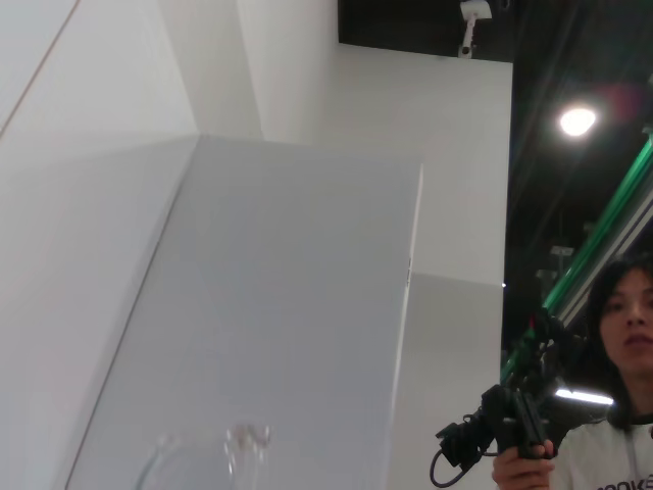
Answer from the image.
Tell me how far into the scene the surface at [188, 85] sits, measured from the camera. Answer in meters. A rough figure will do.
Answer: 1.02 meters
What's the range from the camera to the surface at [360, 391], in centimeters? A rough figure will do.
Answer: 83 centimeters
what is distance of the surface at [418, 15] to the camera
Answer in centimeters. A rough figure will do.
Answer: 284 centimeters
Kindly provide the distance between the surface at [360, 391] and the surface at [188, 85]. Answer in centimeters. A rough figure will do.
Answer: 56 centimeters
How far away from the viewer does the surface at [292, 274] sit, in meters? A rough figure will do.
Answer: 0.92 meters
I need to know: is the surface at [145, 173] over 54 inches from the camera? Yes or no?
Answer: no
